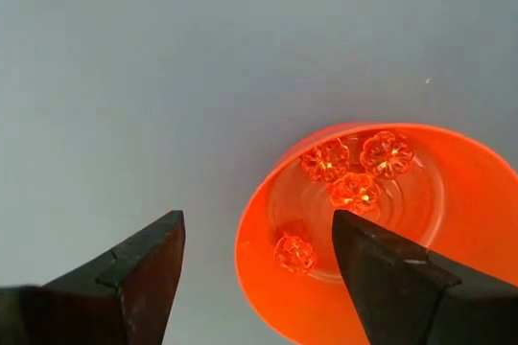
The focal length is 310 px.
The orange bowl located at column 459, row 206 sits 4.2 inches from the gripper's fingertips.
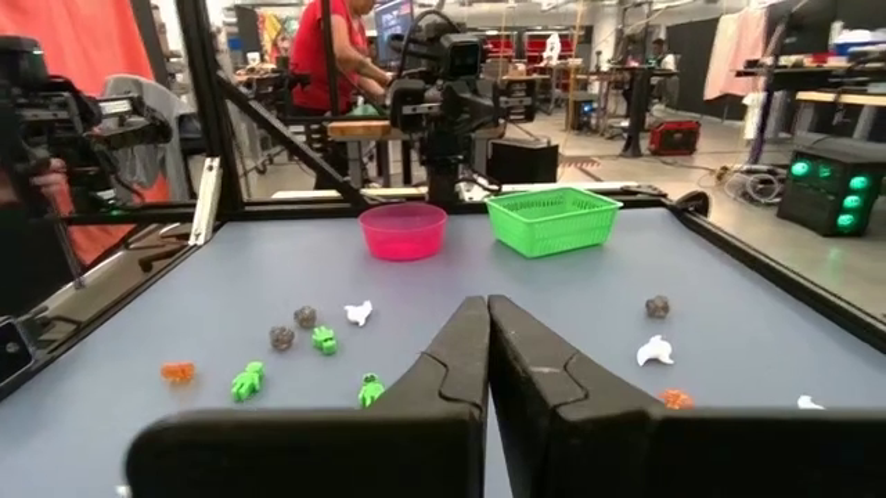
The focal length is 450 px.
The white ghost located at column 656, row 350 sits 12.5 inches from the gripper's fingertips.
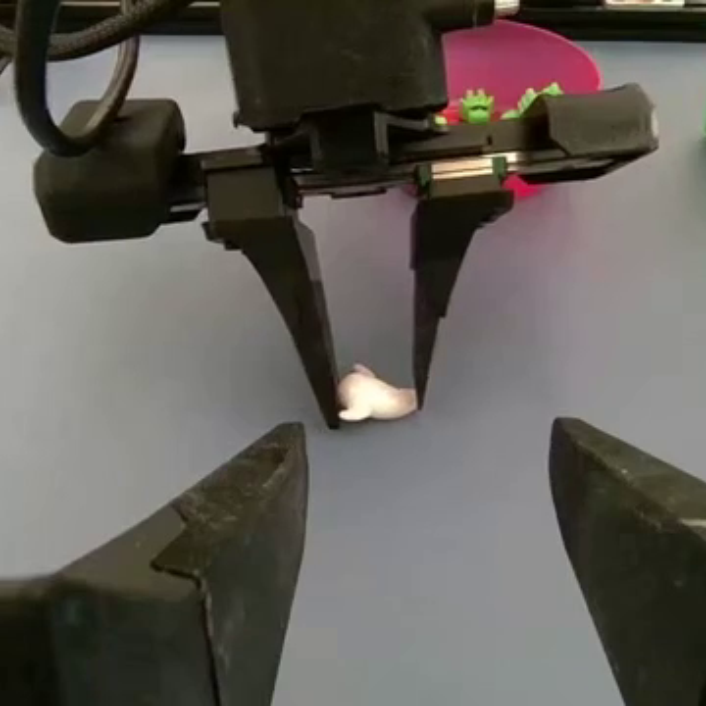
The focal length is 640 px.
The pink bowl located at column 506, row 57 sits 11.7 inches from the gripper's fingertips.
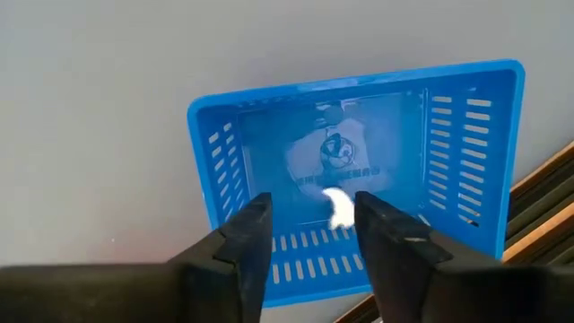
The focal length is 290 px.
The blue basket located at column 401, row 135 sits 4.5 inches from the gripper's fingertips.
